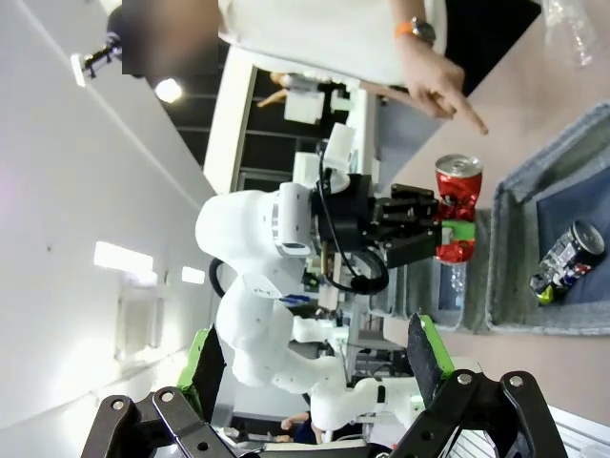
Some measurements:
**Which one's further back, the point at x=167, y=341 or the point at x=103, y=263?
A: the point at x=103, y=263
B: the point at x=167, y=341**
B: the point at x=167, y=341

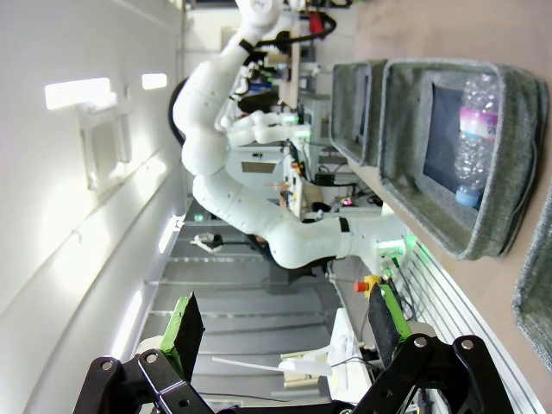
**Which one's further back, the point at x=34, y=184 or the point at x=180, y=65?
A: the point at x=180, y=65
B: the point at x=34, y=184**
A: the point at x=180, y=65

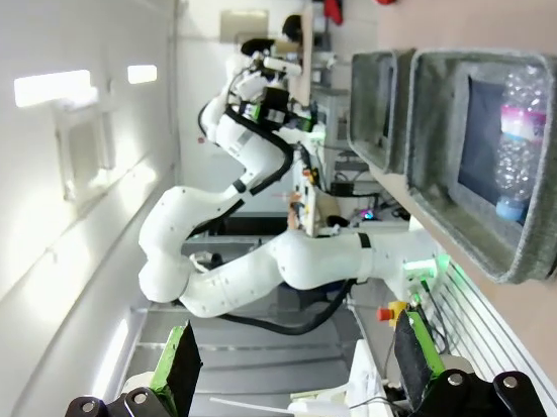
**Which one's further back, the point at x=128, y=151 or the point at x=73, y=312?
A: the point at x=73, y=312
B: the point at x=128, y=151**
B: the point at x=128, y=151

